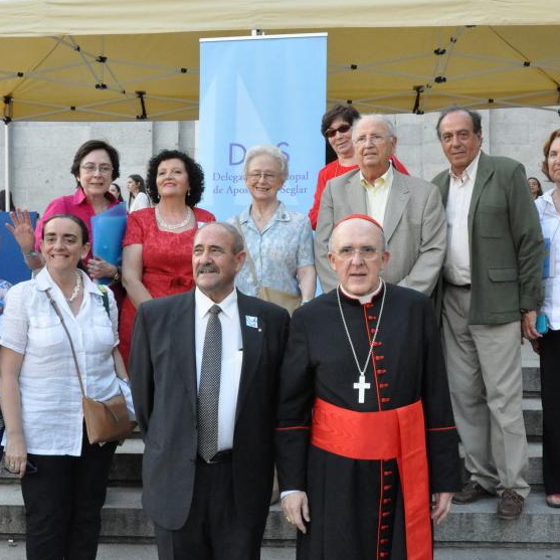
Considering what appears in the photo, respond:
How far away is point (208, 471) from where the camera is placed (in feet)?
10.1

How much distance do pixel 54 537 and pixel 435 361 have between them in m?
1.96

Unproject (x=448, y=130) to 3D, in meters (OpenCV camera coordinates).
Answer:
(0.94, -0.84, 4.40)

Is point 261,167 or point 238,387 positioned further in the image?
point 261,167

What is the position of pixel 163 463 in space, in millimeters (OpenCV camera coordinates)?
(-456, 719, 3061)

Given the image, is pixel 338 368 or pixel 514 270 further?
pixel 514 270

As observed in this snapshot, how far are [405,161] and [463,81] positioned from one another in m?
3.39

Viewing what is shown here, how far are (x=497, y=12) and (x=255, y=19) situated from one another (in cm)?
154

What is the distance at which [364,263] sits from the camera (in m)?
3.02

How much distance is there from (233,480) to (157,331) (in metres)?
0.67

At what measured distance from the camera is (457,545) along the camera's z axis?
4.44 metres

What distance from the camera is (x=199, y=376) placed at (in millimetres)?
3100

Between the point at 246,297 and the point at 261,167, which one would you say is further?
the point at 261,167

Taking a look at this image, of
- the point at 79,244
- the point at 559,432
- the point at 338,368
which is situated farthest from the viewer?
the point at 559,432

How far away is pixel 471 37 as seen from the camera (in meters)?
7.90

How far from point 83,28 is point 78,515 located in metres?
3.16

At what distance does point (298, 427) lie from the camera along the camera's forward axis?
10.1 ft

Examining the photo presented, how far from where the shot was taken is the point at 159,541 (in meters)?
3.11

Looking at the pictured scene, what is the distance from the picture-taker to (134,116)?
9.06 meters

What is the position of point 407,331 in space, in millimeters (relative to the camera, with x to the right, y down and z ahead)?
(497, 200, 3060)

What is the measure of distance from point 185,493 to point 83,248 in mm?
1439

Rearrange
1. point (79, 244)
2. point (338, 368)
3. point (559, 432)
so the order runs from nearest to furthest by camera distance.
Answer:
point (338, 368) < point (79, 244) < point (559, 432)

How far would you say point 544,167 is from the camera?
4.70m
